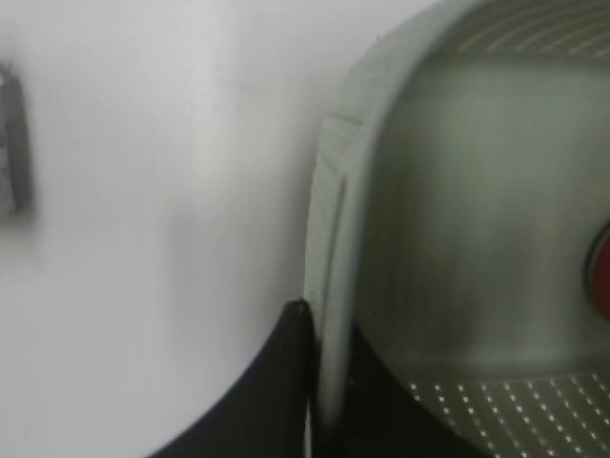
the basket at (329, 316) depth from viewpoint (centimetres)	10.7
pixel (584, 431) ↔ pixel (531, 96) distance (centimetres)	13.2
